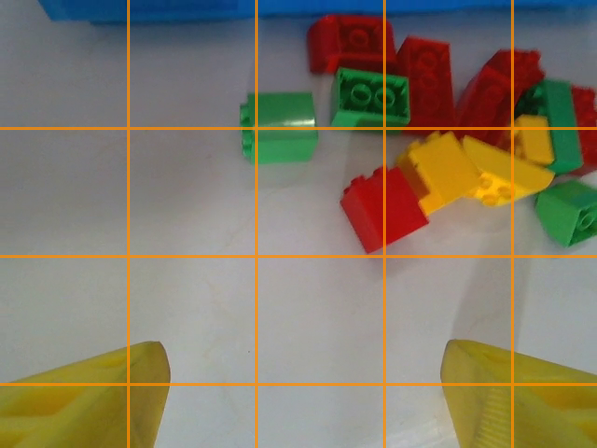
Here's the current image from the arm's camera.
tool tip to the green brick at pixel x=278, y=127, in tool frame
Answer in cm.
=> Left: 1.4 cm / up: 3.1 cm / forward: 14.2 cm
